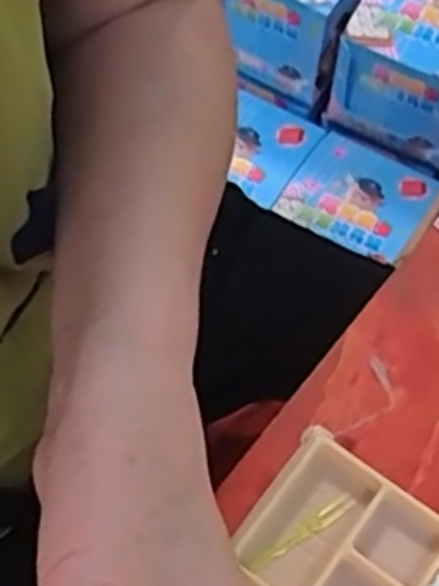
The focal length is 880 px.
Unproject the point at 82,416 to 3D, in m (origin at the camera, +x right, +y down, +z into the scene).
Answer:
(-0.037, 0.034, 0.239)

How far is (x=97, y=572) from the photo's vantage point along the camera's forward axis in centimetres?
21.2

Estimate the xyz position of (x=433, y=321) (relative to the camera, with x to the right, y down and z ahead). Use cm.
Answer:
(10.2, 1.4, 41.3)

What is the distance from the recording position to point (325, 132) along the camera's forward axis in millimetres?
974

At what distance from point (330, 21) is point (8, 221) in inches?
25.46

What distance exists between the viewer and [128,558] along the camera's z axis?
0.22m

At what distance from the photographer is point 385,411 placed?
0.39m

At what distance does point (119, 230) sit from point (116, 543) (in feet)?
0.35

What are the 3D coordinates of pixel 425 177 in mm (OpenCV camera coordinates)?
(219, -122, 928)

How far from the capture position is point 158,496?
0.23 m

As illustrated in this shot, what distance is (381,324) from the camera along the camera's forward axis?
413mm

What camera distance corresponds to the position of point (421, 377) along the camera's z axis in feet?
1.30

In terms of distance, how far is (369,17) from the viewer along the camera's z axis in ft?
2.86

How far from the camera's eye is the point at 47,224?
0.33 metres
